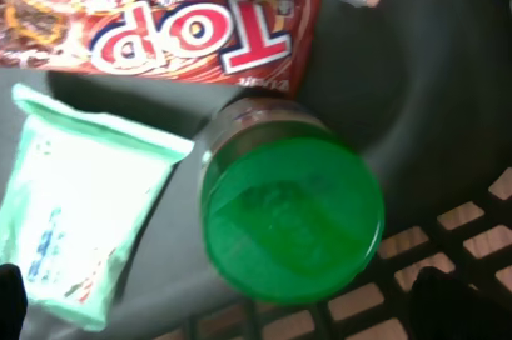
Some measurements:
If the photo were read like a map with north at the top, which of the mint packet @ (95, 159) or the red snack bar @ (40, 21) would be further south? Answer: The mint packet
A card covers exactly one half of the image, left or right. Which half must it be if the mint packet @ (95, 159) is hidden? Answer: Left
